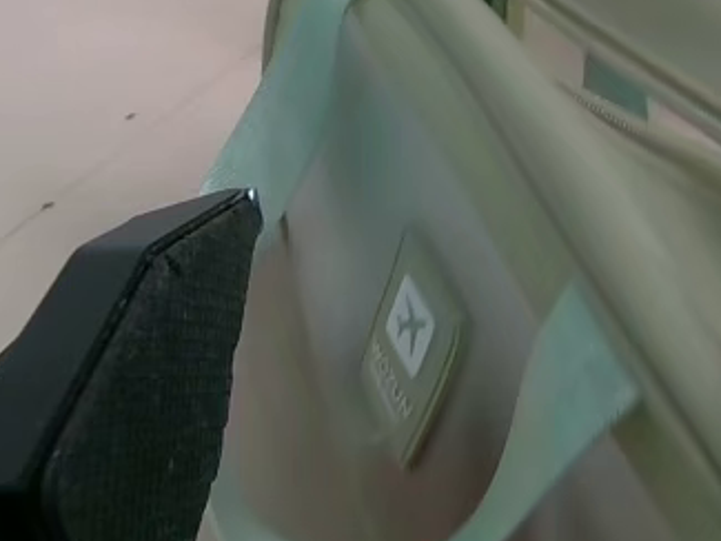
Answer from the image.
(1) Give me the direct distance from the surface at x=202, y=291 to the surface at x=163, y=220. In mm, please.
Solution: 9 mm
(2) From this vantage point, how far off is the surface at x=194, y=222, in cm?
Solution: 9.1 cm
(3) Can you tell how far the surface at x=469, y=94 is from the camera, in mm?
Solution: 157 mm
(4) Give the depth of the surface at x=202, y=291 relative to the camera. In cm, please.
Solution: 8.8 cm
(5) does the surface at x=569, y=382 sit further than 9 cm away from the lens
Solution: yes
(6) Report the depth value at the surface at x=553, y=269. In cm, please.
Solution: 13.3 cm
